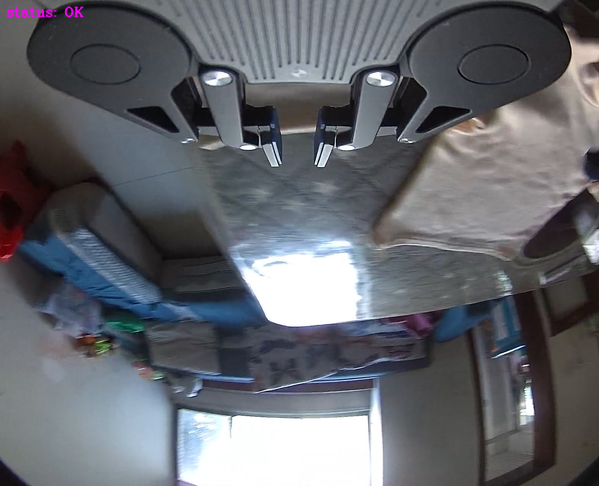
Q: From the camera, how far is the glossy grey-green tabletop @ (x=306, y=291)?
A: ~49.0 centimetres
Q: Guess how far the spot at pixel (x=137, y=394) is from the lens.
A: ~185.7 centimetres
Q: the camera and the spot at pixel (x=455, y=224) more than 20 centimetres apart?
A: yep
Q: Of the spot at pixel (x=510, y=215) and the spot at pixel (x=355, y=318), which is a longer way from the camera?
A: the spot at pixel (x=355, y=318)
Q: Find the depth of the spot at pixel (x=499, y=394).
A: ~271.5 centimetres
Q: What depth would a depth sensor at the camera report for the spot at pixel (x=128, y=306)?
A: ~148.3 centimetres
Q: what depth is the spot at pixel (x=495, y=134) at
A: ~20.5 centimetres
